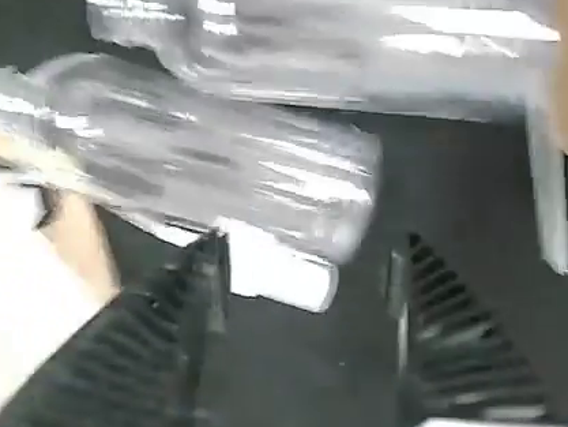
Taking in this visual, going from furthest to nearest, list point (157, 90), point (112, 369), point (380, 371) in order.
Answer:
point (380, 371)
point (157, 90)
point (112, 369)

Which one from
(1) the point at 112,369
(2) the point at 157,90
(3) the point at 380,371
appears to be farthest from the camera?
(3) the point at 380,371

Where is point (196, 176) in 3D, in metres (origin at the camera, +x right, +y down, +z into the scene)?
(-0.029, -0.012, 0.202)

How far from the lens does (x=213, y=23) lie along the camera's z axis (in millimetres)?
170

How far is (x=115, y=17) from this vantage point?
179 mm

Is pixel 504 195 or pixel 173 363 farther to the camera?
pixel 504 195

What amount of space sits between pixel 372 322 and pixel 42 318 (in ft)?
0.391

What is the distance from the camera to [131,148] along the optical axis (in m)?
0.197

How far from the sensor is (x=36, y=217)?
0.677 feet

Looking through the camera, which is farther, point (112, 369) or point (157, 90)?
point (157, 90)

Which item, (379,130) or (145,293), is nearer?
(145,293)

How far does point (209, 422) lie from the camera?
0.260 metres

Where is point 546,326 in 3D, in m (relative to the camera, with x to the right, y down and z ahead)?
(0.102, 0.044, 0.243)

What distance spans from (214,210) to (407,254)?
0.323ft

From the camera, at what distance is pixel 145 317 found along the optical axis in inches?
4.24

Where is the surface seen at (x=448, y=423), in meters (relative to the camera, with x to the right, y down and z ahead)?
(0.021, 0.027, 0.082)

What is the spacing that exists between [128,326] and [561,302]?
0.614ft

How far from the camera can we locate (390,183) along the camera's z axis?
0.211 m

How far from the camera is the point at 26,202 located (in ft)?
0.670

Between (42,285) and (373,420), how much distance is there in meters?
0.143

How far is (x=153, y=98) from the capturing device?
19.2cm

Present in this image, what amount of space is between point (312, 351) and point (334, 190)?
2.81 inches

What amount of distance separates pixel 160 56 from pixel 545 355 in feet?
0.613
